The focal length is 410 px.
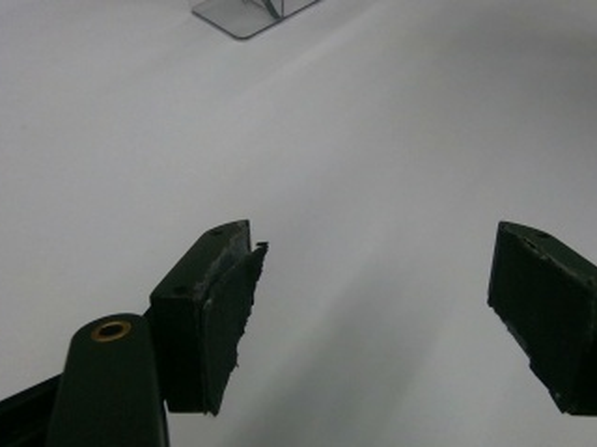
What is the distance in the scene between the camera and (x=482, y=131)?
0.254 m

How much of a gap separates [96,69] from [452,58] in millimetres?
249

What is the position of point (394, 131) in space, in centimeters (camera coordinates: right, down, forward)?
(6.1, -5.8, 25.1)

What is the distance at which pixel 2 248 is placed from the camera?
0.662 feet

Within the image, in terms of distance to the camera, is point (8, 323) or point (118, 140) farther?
point (118, 140)

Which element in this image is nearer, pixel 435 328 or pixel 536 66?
pixel 435 328

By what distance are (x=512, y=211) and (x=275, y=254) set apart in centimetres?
13.5

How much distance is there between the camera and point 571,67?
295 mm

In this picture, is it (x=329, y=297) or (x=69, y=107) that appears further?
(x=69, y=107)

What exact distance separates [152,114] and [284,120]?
0.079 metres

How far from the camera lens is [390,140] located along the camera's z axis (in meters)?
0.247

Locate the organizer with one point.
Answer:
(250, 13)

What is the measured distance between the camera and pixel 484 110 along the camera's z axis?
0.265 metres

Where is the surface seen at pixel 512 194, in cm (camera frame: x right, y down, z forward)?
(12.5, -1.7, 22.6)

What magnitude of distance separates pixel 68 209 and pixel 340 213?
13.8cm

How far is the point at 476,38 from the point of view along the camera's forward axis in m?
0.311

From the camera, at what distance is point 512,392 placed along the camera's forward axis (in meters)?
0.167

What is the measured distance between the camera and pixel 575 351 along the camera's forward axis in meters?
0.069
